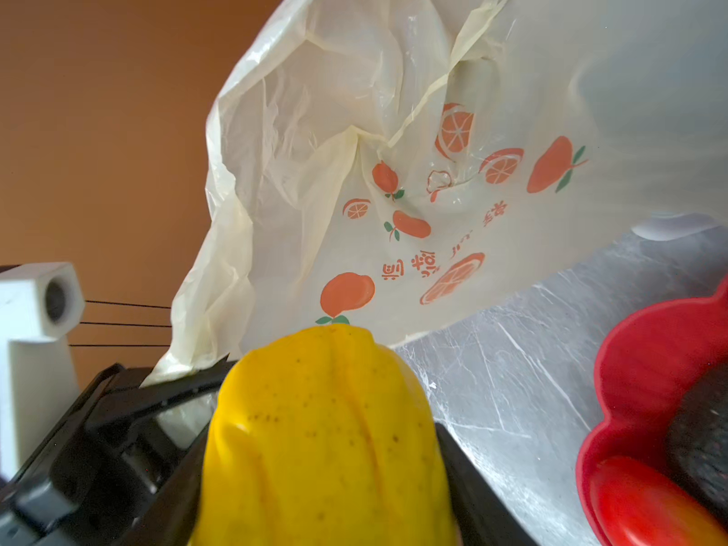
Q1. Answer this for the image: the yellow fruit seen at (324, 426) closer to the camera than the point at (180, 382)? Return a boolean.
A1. True

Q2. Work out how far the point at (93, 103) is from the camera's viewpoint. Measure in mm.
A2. 397 mm.

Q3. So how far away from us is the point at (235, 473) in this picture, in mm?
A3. 61 mm.

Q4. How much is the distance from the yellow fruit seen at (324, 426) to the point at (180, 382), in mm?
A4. 127 mm.

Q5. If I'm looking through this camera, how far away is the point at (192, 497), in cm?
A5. 6.1 cm.

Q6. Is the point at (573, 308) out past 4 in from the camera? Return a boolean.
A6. True

